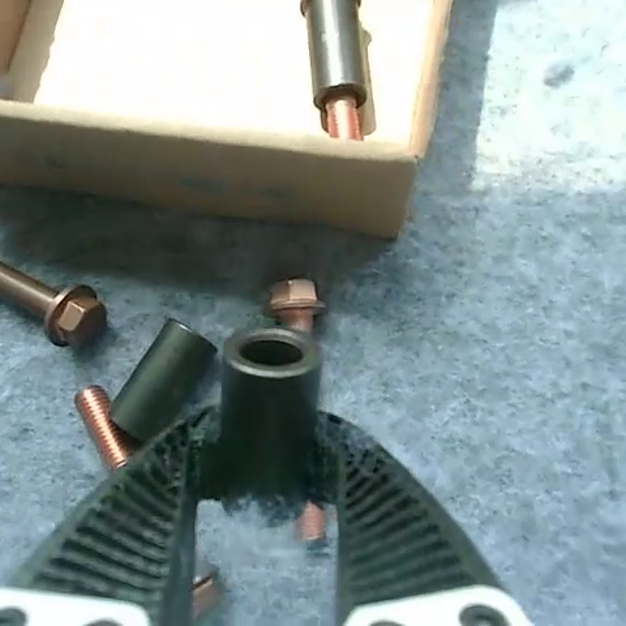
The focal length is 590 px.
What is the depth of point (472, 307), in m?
0.184
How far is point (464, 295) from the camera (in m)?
0.185
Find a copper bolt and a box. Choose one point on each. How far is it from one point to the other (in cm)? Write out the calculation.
Copper bolt: at (341, 110), depth ≈ 19.0 cm
Box: at (175, 103), depth ≈ 20.9 cm
Gap across the image ≈ 5.8 cm
Depth gap = 20.9 - 19.0 = 1.9 cm
Total distance = √(gap across the image² + depth gap²) = √(5.8² + 1.9²) = 6.1 cm
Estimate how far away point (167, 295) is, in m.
0.194
